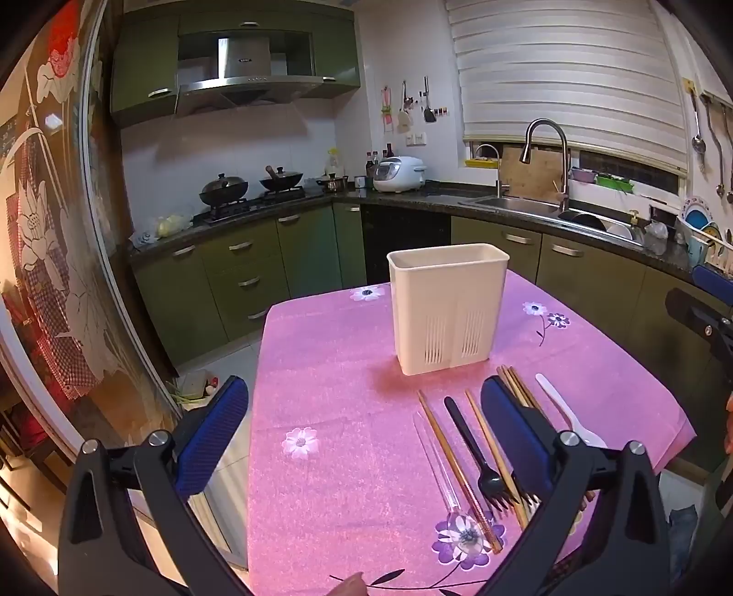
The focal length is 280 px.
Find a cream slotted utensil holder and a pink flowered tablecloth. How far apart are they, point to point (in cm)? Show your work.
Cream slotted utensil holder: pixel (447, 307), depth ~ 31.9 cm
Pink flowered tablecloth: pixel (330, 459), depth ~ 26.3 cm
Offset across the image ~ 20.7 cm
Depth offset = 31.9 - 26.3 = 5.6 cm
Distance = sqrt(offset across the image**2 + depth offset**2) = sqrt(20.7**2 + 5.6**2) = 21.4 cm
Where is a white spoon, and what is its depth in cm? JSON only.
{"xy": [568, 415], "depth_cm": 25.4}
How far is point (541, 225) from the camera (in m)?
0.805
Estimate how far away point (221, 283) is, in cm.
143.2
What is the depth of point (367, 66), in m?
1.589
